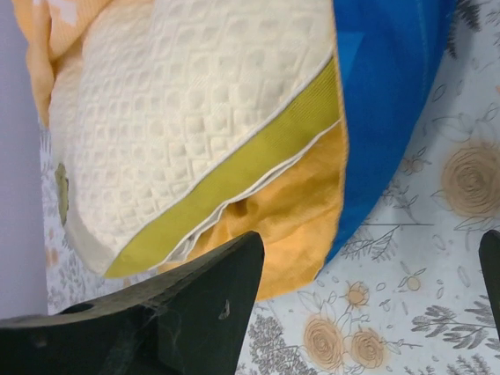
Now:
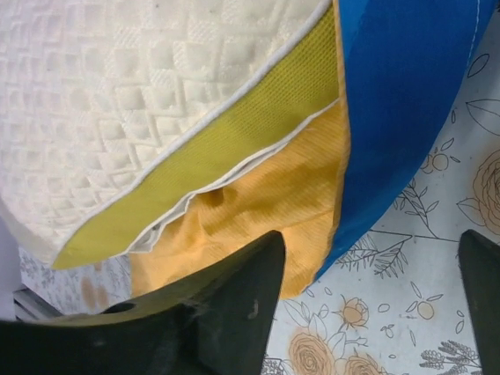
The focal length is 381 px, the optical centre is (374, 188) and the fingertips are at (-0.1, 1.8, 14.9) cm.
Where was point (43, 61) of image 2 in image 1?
[132, 103]
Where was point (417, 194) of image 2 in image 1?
[401, 191]
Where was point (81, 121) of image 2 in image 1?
[155, 144]
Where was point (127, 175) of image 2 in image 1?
[182, 184]
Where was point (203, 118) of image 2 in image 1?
[245, 136]
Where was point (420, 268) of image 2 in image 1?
[407, 249]
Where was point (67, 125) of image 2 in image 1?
[143, 148]
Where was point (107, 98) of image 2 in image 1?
[179, 125]
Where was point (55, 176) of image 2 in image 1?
[126, 189]
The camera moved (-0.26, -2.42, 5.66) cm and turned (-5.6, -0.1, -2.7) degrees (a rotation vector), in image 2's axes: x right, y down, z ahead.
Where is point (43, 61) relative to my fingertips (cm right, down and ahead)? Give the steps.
In image 1: (132, 103)
Lens distortion: small
Corrected for the turn = (132, 103) rotated by (5.6, 0.1, 2.7) degrees = (131, 51)
Shift in x = 131 − 43 = 88 px
Pixels from centre = 131 − 374 = -243 px
Depth = (focal length × move right − pixels from centre × move ahead) / shift = (381 × (-0.26) − (-243) × 5.66) / 88 = (-99.06 − (-1375.38)) / 88 = 1276.32 / 88 = 14.5 cm
Right of the camera ≈ -12.8 cm
Down from the camera ≈ -4.9 cm
Offset = (right, down, depth) − fingertips = (-12.8, -4.9, 14.5) − (-0.1, 1.8, 14.9) = (-12.7, -6.7, -0.4) cm
Between the fingers? no
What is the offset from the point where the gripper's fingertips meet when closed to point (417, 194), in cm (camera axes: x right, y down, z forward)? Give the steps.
In image 1: (401, 191)
Lens distortion: small
Corrected for the turn = (401, 191) rotated by (5.6, 0.1, 2.7) degrees = (402, 155)
Shift in y = 155 − 194 = -39 px
Pixels from centre = 155 − 188 = -33 px
Depth = (focal length × move down − pixels from centre × move ahead) / shift = (381 × (-2.42) − (-33) × 5.66) / (-39) = (-922.02 − (-186.78)) / (-39) = -735.24 / (-39) = 18.9 cm
Right of the camera = (x − centre x) × depth / focal length = (417 − 374) × 18.9 / 381 = 2.1 cm
Down from the camera = (y − centre y) × depth / focal length = (194 − 188) × 18.9 / 381 = 0.3 cm
Offset = (right, down, depth) − fingertips = (2.1, 0.3, 18.9) − (-0.1, 1.8, 14.9) = (2.2, -1.5, 4.0) cm
Between the fingers? no
